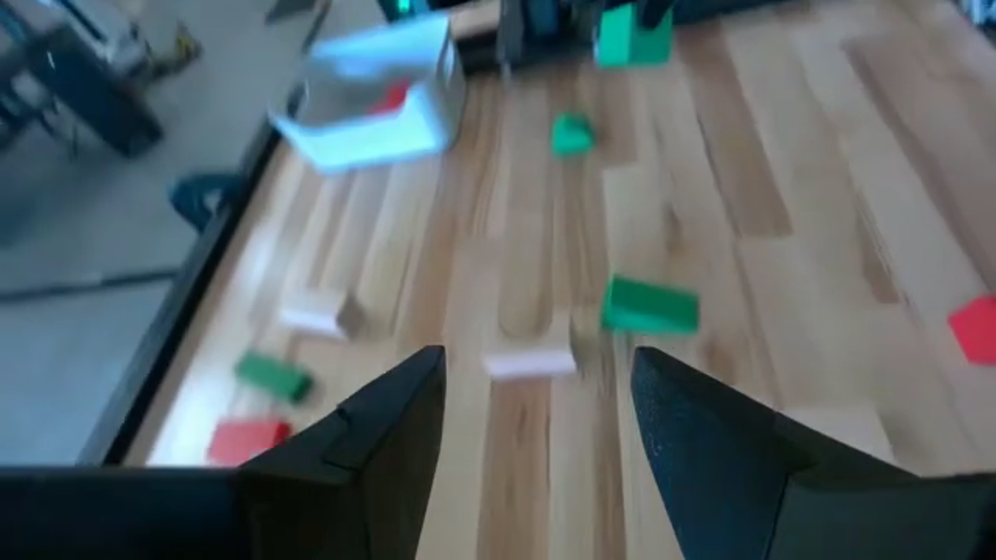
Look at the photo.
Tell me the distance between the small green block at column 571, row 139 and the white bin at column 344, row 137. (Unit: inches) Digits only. 9.5
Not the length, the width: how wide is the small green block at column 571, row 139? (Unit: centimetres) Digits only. 3.9
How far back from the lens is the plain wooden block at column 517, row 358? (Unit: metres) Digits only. 0.336
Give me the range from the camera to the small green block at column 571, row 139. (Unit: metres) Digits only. 0.472
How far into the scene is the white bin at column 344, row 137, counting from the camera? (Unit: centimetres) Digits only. 53.4
